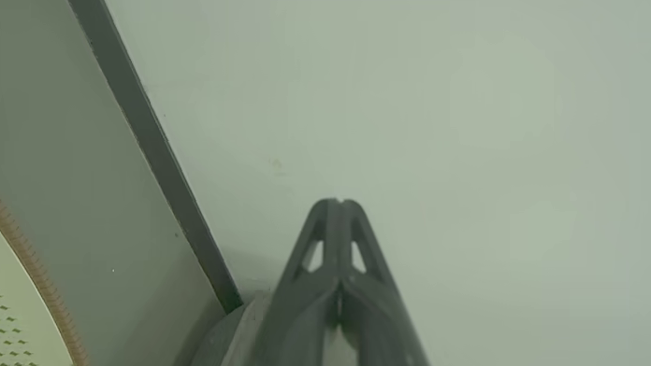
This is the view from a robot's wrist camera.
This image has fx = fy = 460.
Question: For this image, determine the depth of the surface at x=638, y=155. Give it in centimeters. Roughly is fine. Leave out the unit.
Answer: 40

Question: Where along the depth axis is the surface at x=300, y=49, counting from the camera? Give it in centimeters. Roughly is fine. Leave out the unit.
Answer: 40

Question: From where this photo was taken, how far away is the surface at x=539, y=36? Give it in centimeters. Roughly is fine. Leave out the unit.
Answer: 37

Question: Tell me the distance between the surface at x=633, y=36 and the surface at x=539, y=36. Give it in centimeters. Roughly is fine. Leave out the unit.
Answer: 7

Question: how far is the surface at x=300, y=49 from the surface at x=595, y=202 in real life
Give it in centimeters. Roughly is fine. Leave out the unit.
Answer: 31

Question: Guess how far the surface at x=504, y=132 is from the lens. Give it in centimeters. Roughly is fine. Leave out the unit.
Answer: 41

